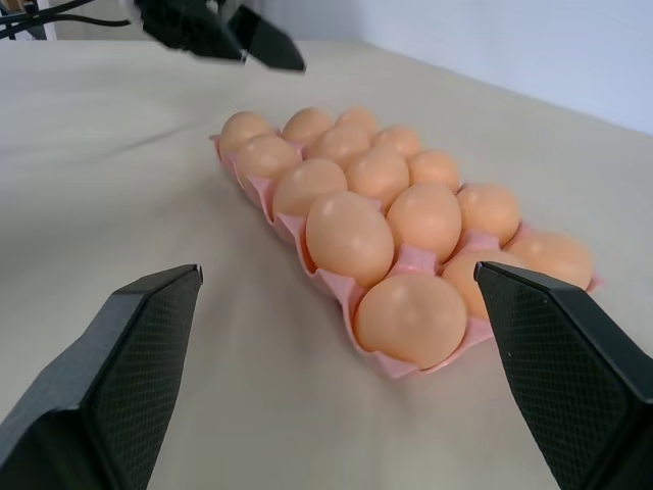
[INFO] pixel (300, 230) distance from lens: 7.9in
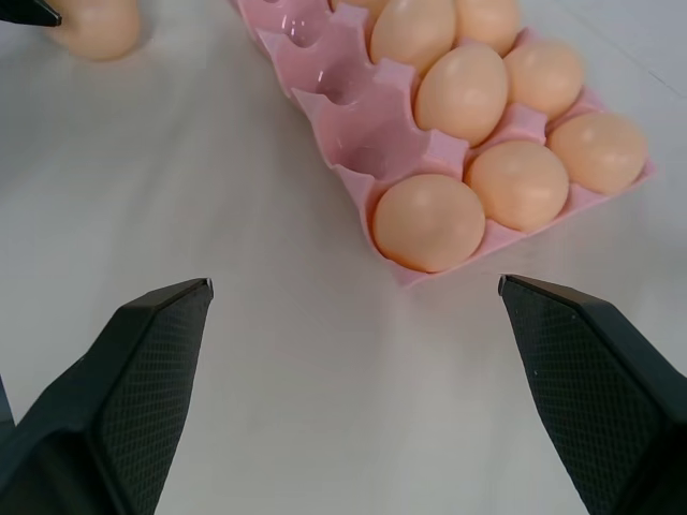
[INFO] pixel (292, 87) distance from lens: 8.3in
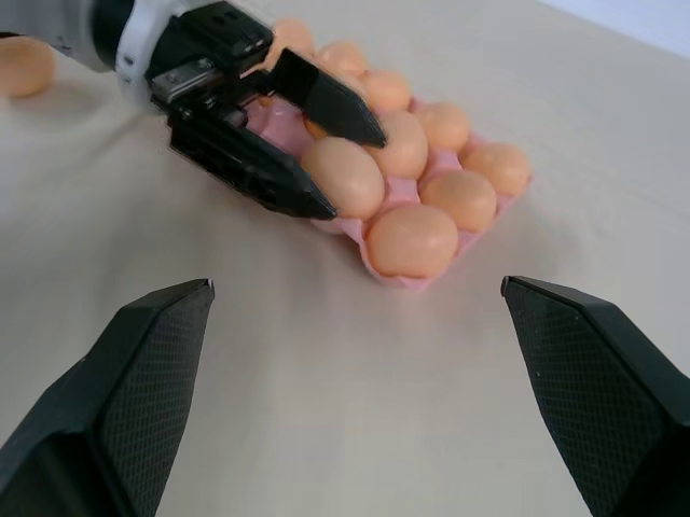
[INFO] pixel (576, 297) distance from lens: 3.1in
